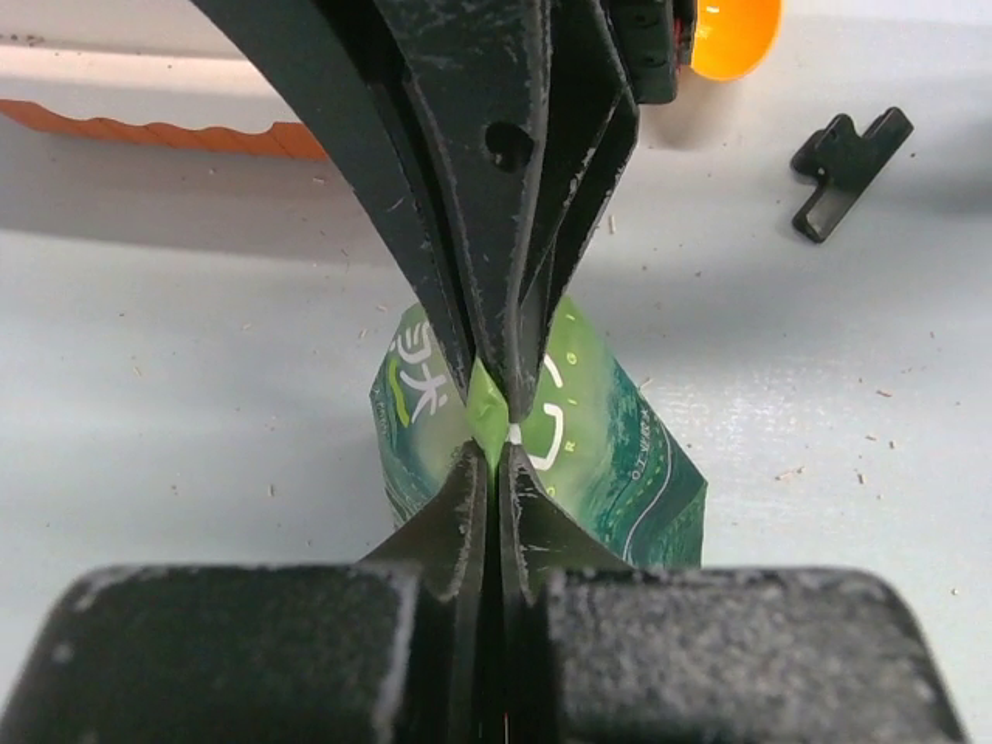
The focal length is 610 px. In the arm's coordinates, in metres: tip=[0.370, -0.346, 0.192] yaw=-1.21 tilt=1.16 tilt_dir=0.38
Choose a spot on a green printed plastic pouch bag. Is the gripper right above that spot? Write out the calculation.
Green printed plastic pouch bag: at (608, 461)
Where the gripper would land: (493, 448)
Offset right in the image ≈ 0.032 m
Offset up in the image ≈ 0.002 m
Image right, in the arm's axes = (cos(yaw), sin(yaw)) = (cos(-1.21), sin(-1.21)) = (0.353, -0.936)
Image up, in the arm's axes = (-sin(yaw), cos(yaw)) = (0.936, 0.353)
Move = offset right · image right + offset up · image up = 0.032 · (0.353, -0.936) + 0.002 · (0.936, 0.353) = (0.013, -0.029) m
New position = tip + move = (0.370, -0.346) + (0.013, -0.029) = (0.383, -0.375) m
Length of the move = √(0.013² + (-0.029)²) = 0.032 m
Lined up (within 0.02 m)? 0.032 ≥ 0.02, so no
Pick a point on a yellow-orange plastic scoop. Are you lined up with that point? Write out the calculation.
Yellow-orange plastic scoop: at (735, 30)
Where the gripper would land: (493, 448)
Offset right in the image ≈ 0.132 m
Offset up in the image ≈ 0.267 m
Image right, in the arm's axes = (cos(yaw), sin(yaw)) = (cos(-1.21), sin(-1.21)) = (0.353, -0.936)
Image up, in the arm's axes = (-sin(yaw), cos(yaw)) = (0.936, 0.353)
Move = offset right · image right + offset up · image up = 0.132 · (0.353, -0.936) + 0.267 · (0.936, 0.353) = (0.297, -0.029) m
New position = tip + move = (0.370, -0.346) + (0.297, -0.029) = (0.667, -0.375) m
Length of the move = √(0.297² + (-0.029)²) = 0.298 m
Lined up (within 0.02 m)? 0.298 ≥ 0.02, so no
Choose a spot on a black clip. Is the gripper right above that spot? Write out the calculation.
Black clip: at (845, 161)
Where the gripper would land: (493, 448)
Offset right in the image ≈ 0.198 m
Offset up in the image ≈ 0.196 m
Image right, in the arm's axes = (cos(yaw), sin(yaw)) = (cos(-1.21), sin(-1.21)) = (0.353, -0.936)
Image up, in the arm's axes = (-sin(yaw), cos(yaw)) = (0.936, 0.353)
Move = offset right · image right + offset up · image up = 0.198 · (0.353, -0.936) + 0.196 · (0.936, 0.353) = (0.253, -0.116) m
New position = tip + move = (0.370, -0.346) + (0.253, -0.116) = (0.623, -0.462) m
Length of the move = √(0.253² + (-0.116)²) = 0.278 m
Lined up (within 0.02 m)? 0.278 ≥ 0.02, so no
